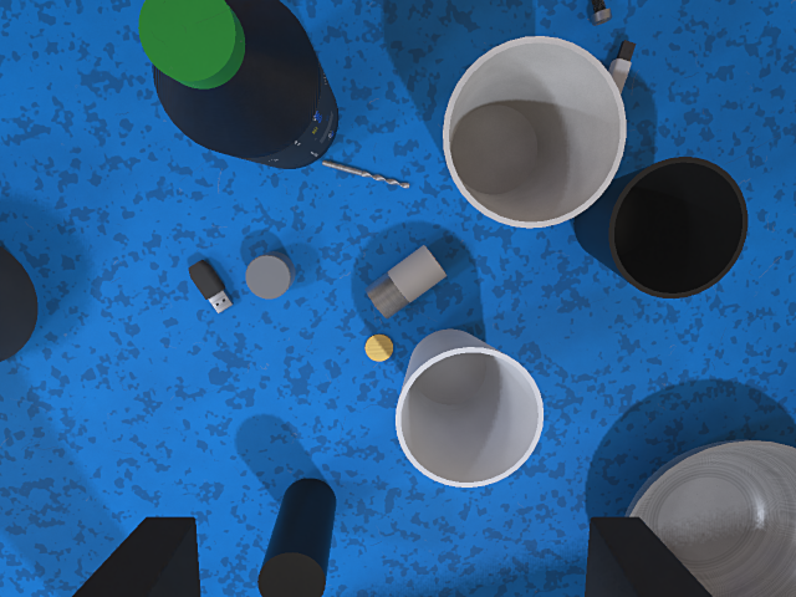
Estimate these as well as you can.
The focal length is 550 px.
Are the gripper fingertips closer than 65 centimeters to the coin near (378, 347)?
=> Yes
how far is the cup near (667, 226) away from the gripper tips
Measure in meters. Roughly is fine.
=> 0.32 meters
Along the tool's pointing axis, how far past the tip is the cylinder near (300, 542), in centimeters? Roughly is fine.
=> 21 centimeters
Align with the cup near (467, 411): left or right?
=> Right
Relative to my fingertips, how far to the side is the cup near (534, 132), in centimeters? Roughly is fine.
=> Right 9 centimeters
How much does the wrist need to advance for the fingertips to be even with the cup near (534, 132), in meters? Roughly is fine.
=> 0.28 meters
